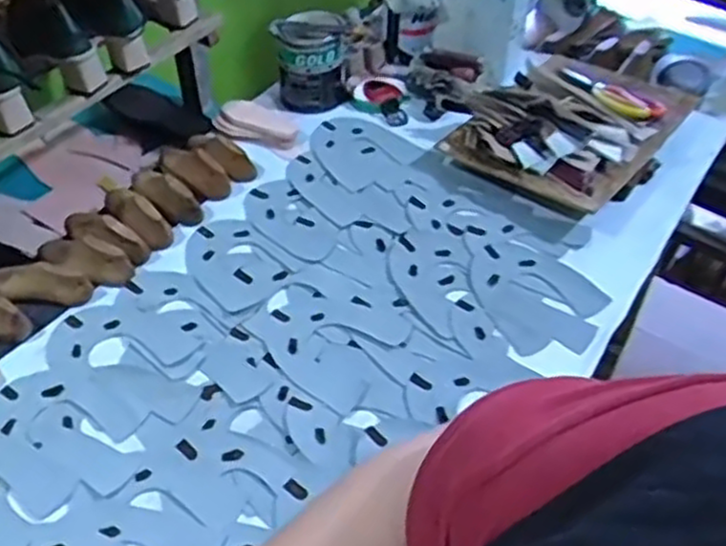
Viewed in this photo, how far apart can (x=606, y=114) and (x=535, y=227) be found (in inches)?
8.89

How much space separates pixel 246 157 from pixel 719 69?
95.4 centimetres

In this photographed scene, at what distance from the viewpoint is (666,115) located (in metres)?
1.16

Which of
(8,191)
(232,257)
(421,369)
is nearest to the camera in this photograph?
(421,369)

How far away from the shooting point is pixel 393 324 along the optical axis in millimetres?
946

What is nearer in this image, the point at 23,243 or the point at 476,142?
the point at 476,142

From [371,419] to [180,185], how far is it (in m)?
0.45

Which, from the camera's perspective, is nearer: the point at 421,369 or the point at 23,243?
the point at 421,369

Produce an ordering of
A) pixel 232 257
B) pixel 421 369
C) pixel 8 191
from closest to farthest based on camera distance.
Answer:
1. pixel 421 369
2. pixel 232 257
3. pixel 8 191

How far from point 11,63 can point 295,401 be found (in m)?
0.58

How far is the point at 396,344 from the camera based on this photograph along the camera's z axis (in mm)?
922

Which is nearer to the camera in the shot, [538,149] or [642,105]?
[538,149]

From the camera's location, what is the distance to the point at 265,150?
1156mm

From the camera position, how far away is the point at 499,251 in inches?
40.87

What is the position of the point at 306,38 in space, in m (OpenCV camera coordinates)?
(-0.090, -0.369, 1.191)

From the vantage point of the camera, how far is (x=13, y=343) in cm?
92.2

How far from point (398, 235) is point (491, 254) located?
5.10 inches

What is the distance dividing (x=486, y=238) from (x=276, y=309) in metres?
0.31

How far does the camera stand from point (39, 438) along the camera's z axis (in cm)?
83.5

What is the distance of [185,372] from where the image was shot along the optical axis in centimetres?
89.5

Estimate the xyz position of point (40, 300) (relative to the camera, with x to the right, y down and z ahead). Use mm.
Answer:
(-405, 35, 949)

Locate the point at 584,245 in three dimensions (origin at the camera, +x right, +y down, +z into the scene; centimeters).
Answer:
(30.5, -3.8, 104.3)

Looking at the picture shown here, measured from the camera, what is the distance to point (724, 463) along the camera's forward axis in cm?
27.3
